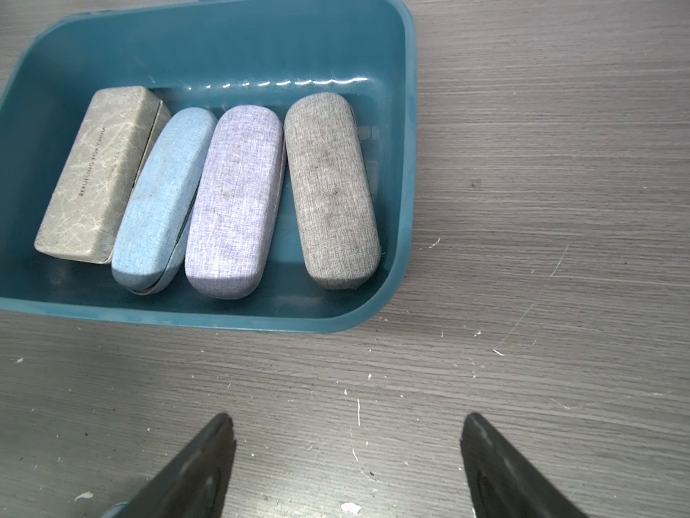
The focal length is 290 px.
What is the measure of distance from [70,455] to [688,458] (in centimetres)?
44.7

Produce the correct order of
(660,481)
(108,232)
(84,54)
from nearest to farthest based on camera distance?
(660,481)
(108,232)
(84,54)

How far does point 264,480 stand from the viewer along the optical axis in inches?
8.46

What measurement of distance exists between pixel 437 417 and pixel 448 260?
107 millimetres

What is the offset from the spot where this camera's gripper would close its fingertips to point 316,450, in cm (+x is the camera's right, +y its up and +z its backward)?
(-2.5, -7.9, -11.8)

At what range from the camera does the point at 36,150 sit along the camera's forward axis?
26.6 centimetres

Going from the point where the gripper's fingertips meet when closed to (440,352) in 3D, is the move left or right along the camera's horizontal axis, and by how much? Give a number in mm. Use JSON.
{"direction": "right", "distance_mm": 66}

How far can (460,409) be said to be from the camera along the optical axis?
0.199m

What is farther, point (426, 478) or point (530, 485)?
point (426, 478)

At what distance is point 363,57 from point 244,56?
0.371 feet

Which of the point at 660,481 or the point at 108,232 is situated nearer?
the point at 660,481

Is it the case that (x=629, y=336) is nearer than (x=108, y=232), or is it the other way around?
(x=629, y=336)

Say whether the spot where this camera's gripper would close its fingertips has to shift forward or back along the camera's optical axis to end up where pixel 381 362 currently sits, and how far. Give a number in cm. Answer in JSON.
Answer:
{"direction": "forward", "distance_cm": 12.3}

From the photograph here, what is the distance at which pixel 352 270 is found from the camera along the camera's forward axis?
20.1cm

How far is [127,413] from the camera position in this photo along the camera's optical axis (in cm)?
25.1

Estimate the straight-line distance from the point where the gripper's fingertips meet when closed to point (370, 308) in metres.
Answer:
0.065

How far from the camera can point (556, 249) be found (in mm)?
213

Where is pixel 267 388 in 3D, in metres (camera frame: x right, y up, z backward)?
(-0.060, -0.095, -0.231)

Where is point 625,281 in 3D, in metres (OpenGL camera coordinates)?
(0.201, -0.015, -0.198)

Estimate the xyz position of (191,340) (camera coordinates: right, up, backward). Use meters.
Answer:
(-0.131, -0.066, -0.256)

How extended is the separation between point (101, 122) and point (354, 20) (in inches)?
9.24

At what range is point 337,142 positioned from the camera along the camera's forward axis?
220mm

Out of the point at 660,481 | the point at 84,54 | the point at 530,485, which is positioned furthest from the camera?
the point at 84,54

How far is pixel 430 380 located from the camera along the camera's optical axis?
0.208 meters

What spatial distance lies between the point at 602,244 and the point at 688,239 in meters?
0.055

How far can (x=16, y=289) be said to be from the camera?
0.237m

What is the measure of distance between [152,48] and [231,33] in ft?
0.289
